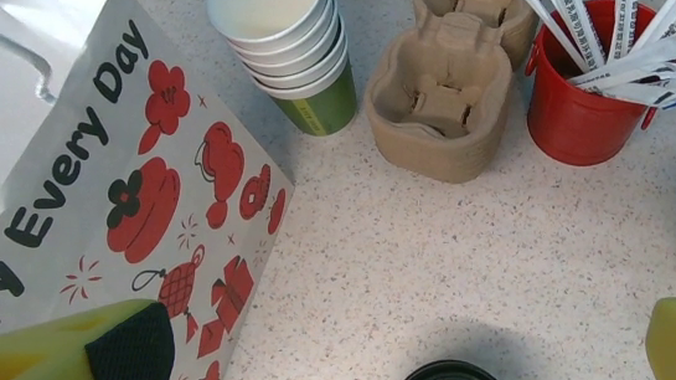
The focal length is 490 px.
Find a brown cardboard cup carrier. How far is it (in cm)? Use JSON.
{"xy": [437, 93], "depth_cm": 41.4}
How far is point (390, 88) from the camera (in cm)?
38.6
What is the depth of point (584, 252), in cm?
40.2
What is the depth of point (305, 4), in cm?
36.8
